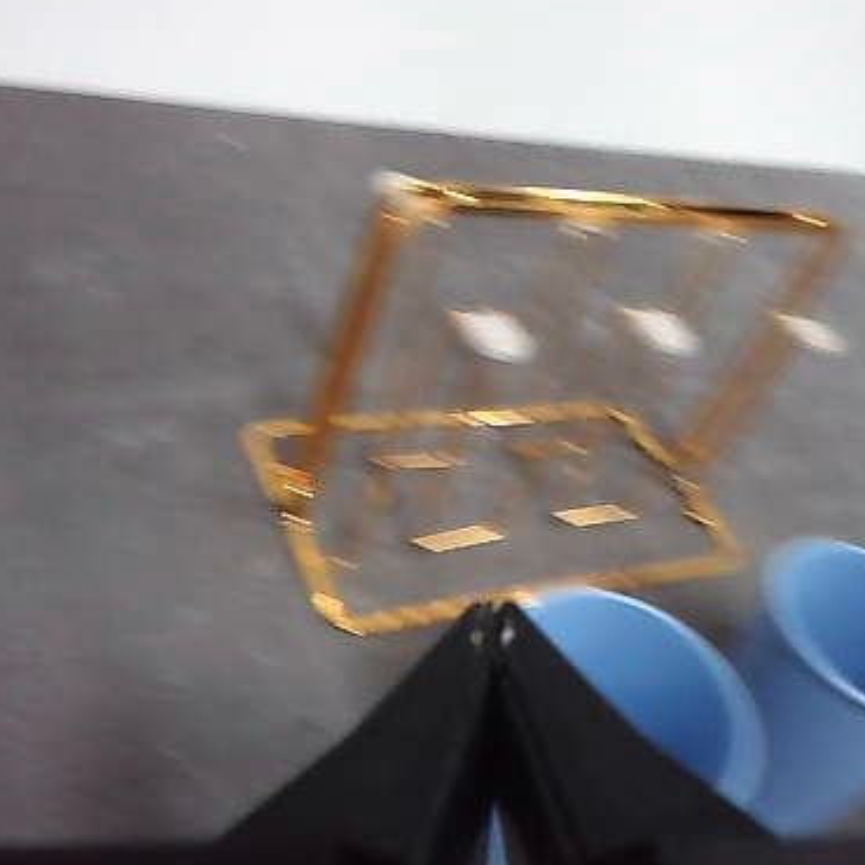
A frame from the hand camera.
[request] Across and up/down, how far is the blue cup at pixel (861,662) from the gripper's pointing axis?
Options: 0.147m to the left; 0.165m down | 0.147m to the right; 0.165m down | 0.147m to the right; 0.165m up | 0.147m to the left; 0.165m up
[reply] 0.147m to the right; 0.165m down
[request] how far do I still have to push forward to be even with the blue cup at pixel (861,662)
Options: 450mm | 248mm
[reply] 248mm
